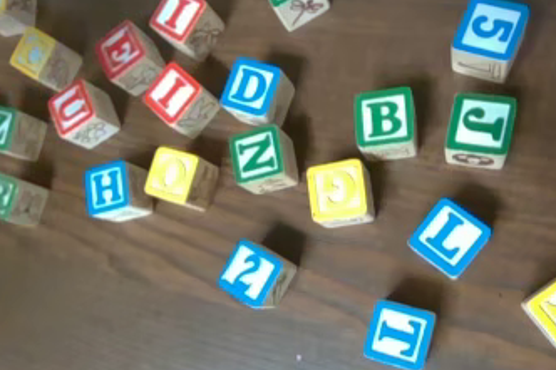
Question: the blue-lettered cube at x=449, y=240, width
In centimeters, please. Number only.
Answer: 2.9

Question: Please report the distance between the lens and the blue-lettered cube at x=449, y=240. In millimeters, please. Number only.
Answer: 271

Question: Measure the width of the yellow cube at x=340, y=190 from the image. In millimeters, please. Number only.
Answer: 32

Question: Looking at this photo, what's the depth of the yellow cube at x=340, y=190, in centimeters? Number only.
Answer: 29.1

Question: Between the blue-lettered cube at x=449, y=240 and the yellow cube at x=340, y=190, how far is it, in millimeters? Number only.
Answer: 62

